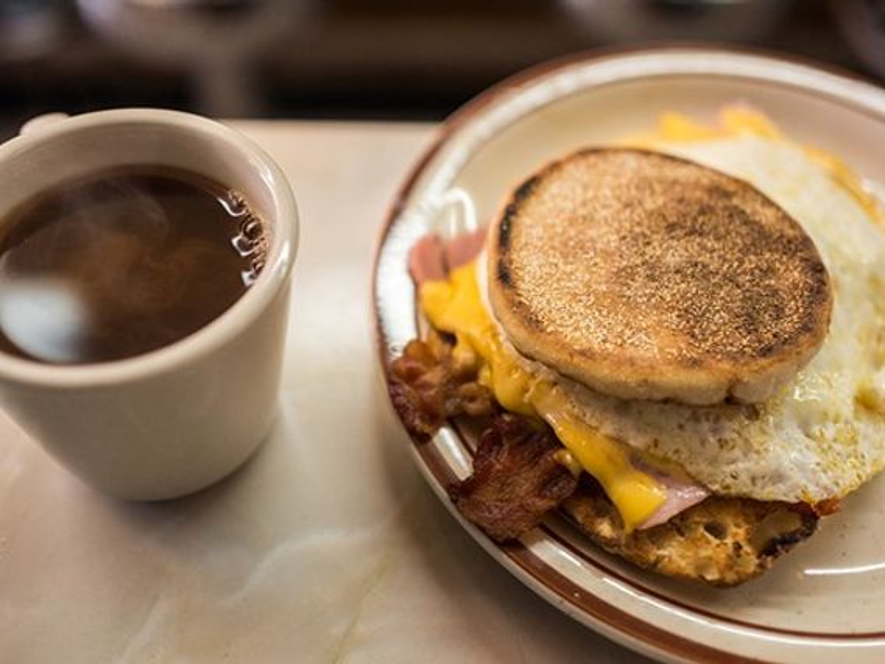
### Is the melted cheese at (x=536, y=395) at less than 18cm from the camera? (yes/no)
no

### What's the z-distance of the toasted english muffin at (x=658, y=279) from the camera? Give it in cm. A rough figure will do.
about 40cm

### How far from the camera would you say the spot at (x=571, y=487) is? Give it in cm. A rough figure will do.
about 38cm

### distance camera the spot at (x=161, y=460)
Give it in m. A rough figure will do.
about 0.38m

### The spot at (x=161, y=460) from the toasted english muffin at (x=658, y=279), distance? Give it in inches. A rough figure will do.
about 6in

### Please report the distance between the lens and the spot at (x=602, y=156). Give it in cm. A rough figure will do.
about 44cm

